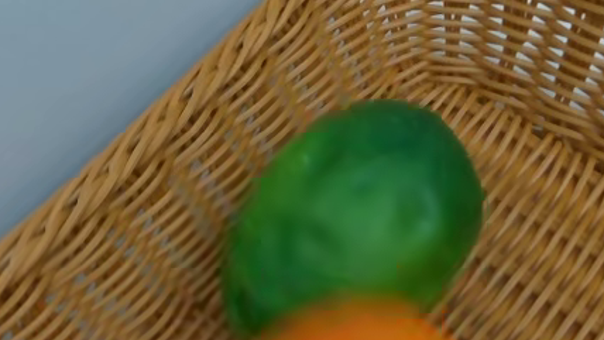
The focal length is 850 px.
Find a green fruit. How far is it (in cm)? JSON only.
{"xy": [366, 206], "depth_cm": 22.0}
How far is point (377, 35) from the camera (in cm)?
29.2
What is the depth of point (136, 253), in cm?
25.5
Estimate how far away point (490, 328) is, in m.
0.26
